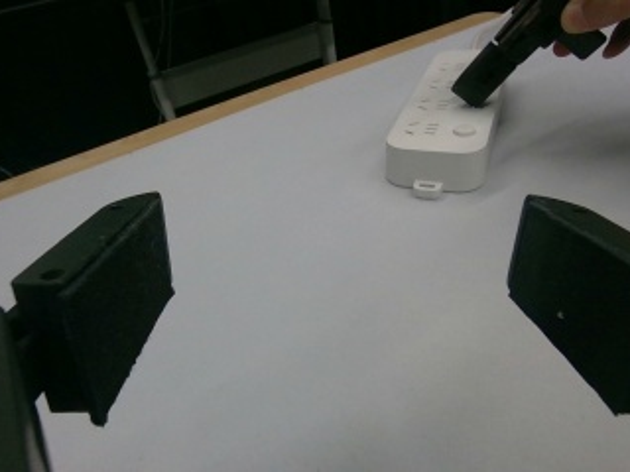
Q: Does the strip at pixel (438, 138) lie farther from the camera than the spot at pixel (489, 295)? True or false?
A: true
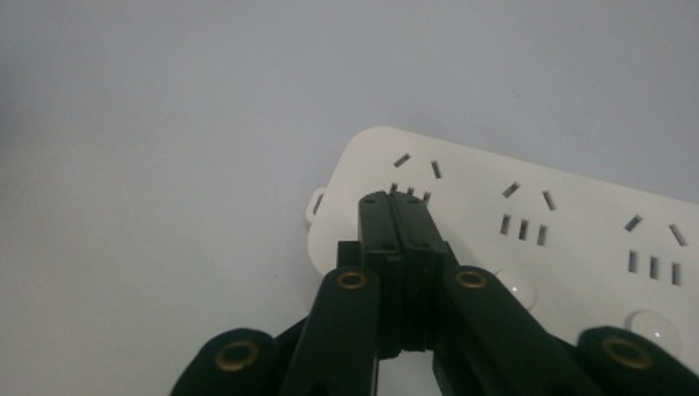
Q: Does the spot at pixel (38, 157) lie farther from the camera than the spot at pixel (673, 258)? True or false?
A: true
